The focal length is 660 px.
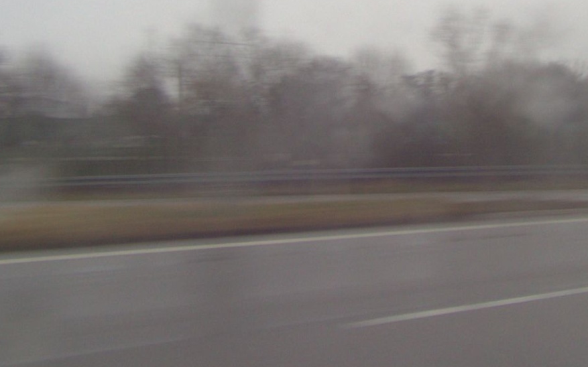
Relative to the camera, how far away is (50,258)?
838cm

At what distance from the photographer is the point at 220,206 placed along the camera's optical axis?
12.4 m

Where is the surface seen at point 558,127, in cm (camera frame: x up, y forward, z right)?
(186, 2219, 919)

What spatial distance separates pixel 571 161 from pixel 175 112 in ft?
49.3

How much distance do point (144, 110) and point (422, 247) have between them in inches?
784

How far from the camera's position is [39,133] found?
31.5m

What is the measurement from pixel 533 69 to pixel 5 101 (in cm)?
2812

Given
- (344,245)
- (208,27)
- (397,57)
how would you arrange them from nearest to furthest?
(344,245) → (208,27) → (397,57)

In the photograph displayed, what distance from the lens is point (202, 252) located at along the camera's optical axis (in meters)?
8.82

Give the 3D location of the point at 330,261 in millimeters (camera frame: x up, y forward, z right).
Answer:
(-848, 7561, 431)

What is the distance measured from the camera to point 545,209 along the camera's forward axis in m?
12.6

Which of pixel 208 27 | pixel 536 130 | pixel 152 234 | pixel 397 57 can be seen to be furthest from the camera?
pixel 397 57

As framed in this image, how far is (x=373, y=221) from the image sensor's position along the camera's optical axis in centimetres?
1081

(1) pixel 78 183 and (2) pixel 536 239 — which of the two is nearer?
(2) pixel 536 239

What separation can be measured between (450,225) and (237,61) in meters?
5.52

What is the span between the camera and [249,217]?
10773mm

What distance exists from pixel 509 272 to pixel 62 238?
5743mm

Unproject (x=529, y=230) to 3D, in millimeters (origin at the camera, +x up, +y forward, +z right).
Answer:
(-692, 9985, 3619)

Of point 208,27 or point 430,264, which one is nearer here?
point 430,264

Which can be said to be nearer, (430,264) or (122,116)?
(430,264)

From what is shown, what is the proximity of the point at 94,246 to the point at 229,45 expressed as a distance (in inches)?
235

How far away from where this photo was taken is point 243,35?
11349 mm

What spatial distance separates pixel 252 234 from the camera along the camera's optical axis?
9868 mm
